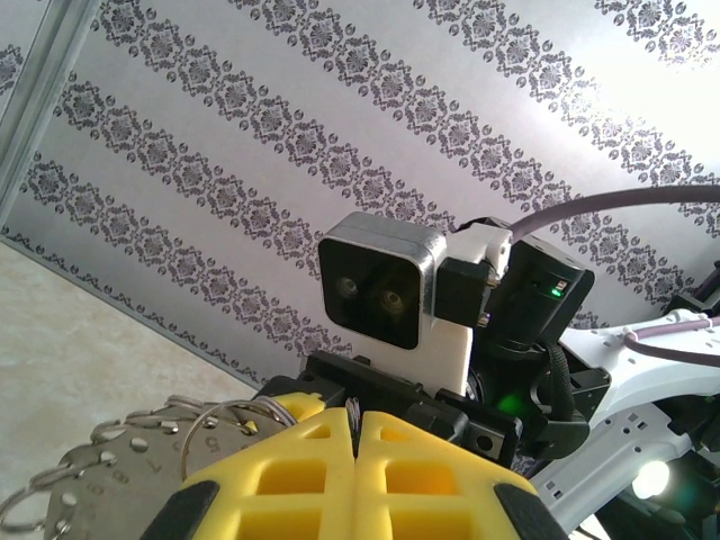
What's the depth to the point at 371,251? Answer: roughly 6.2 inches
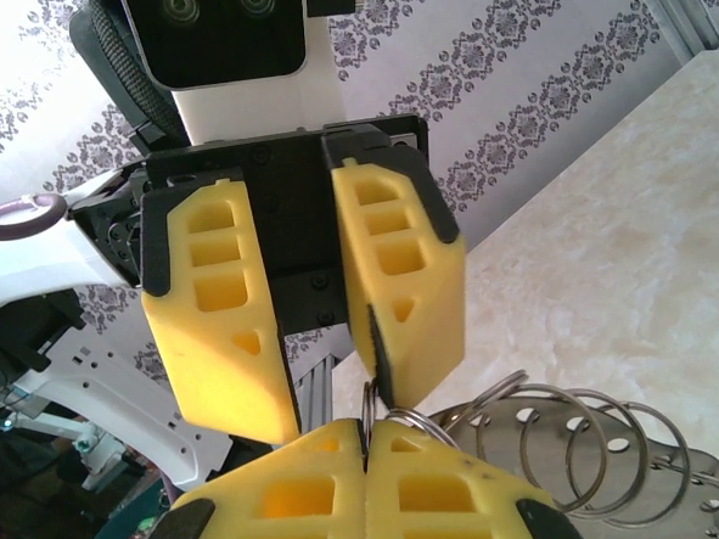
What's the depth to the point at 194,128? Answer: roughly 5.9 inches
